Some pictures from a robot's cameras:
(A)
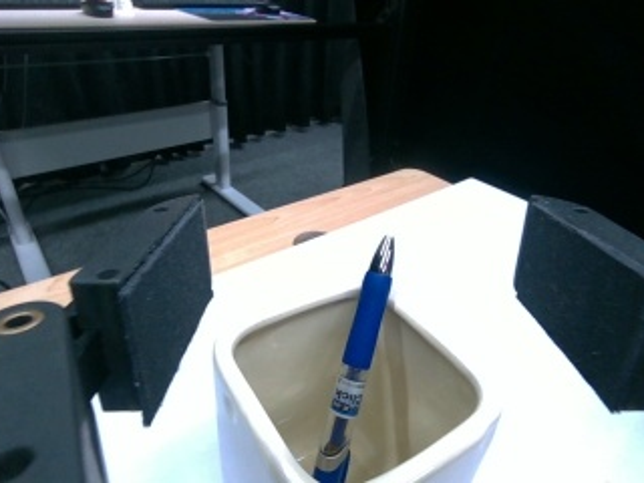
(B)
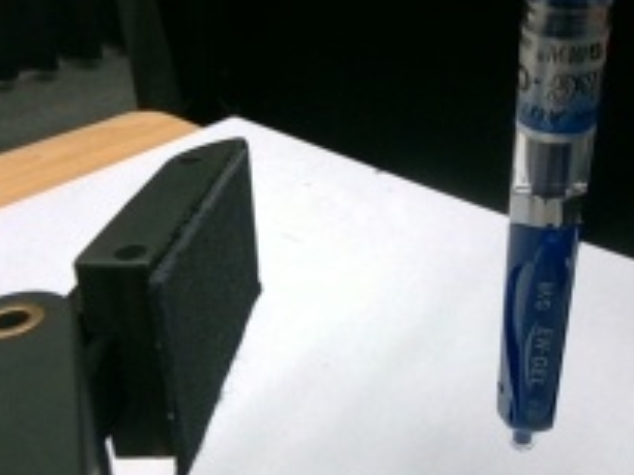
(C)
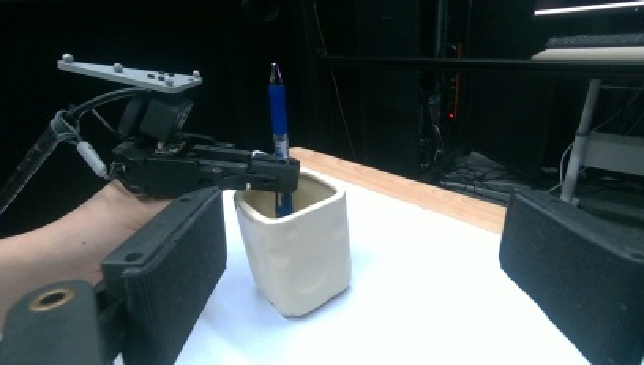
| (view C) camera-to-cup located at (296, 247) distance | 10.9 in |
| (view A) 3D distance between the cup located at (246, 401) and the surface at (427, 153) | 56.3 in |
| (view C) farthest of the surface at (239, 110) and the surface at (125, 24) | the surface at (239, 110) |
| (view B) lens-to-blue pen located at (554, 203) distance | 4.0 in |
